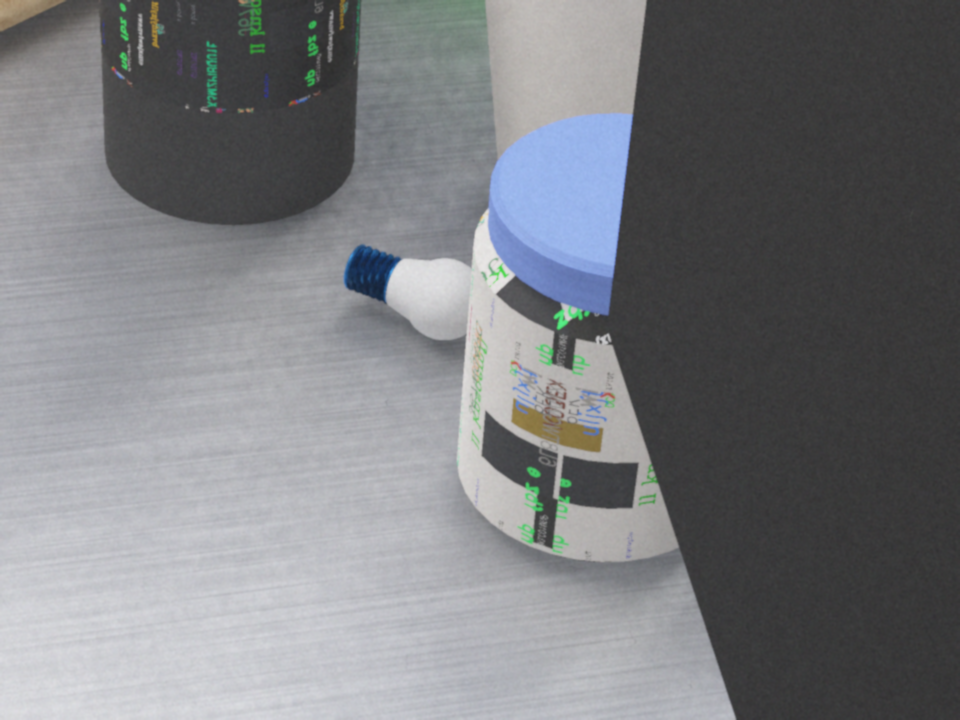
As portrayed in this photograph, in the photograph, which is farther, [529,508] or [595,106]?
[595,106]

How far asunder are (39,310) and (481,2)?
0.213 m

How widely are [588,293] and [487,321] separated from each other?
0.035 metres

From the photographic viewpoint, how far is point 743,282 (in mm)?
442

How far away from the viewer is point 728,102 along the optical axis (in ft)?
1.455

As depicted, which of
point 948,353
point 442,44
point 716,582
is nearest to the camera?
point 948,353

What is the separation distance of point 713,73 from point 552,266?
0.590ft

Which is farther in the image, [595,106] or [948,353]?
[595,106]

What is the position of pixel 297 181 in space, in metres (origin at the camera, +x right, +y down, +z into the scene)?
(-0.054, -0.052, 0.784)

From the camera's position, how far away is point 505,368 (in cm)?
65.3

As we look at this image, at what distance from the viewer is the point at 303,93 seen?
2.509 feet

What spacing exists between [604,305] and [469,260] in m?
0.155

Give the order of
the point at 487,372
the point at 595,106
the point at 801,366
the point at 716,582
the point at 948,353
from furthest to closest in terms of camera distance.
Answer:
1. the point at 595,106
2. the point at 487,372
3. the point at 716,582
4. the point at 801,366
5. the point at 948,353

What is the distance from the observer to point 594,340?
0.633 m

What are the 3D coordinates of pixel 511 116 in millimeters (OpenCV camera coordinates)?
(9, -70, 764)

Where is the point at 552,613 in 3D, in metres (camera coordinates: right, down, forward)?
(0.018, 0.064, 0.671)

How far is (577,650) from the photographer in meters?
0.662

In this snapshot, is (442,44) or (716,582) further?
(442,44)

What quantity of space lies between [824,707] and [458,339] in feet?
1.149

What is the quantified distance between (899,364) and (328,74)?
0.422m

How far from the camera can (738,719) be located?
0.462 meters

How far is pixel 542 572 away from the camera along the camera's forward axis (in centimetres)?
68.2

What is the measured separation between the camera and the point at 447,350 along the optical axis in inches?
29.44
